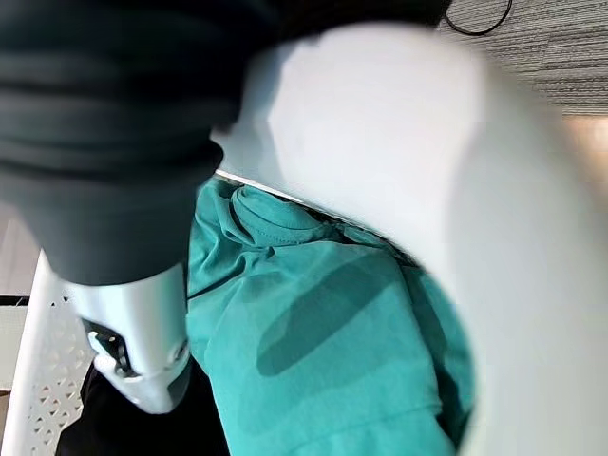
The range from the camera to the point at (256, 256) is 14.4 cm.
The distance between the lens and the point at (87, 193) is 6.3 cm.
From the look of it, the point at (156, 212) is 6.8 cm from the camera.
In camera coordinates, the point at (541, 97) has a depth of 47.2 cm.
